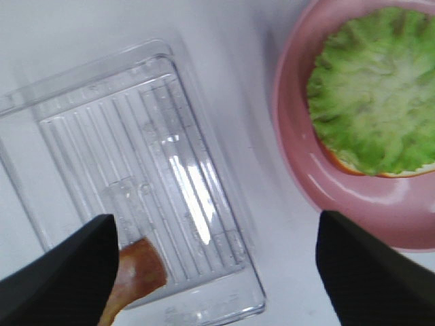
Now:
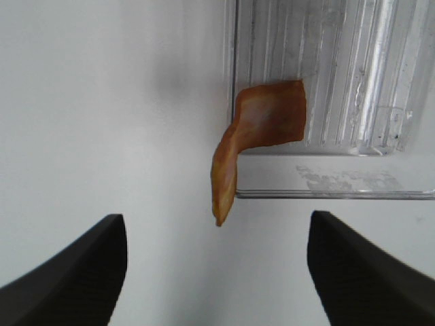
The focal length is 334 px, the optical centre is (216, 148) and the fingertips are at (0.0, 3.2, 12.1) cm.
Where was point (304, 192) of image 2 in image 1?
out of view
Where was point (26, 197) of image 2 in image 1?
out of view
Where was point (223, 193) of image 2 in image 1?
out of view
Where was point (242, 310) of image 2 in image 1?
out of view
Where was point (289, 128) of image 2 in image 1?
[152, 278]
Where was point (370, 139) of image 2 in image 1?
[224, 261]
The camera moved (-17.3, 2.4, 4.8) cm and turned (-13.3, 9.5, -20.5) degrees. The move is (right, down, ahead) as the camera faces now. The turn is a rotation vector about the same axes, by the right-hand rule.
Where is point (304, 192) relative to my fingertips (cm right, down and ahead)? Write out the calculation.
In image 1: out of view, so can't triangulate
Depth by eye: about 20.3 cm
Right of the camera = (x - centre x) * depth / focal length = (304 - 216) * 20.3 / 334 = 5.3 cm
Down from the camera = (y - centre y) * depth / focal length = (192 - 148) * 20.3 / 334 = 2.7 cm
From the fingertips = (right, down, depth) - fingertips = (5.3, 2.7, 20.3) - (0.0, 3.2, 12.1) = (5.3, -0.5, 8.2) cm
Would the fingertips close on that exact spot? no
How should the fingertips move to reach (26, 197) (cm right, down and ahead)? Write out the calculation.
In image 1: out of view, so can't triangulate
Depth by eye: about 24.7 cm
Right of the camera: about -13.9 cm
Down from the camera: about 3.6 cm
From the fingertips = (right, down, depth) - fingertips = (-13.9, 3.6, 24.7) - (0.0, 3.2, 12.1) = (-13.9, 0.4, 12.6) cm
Would the fingertips close on that exact spot? no
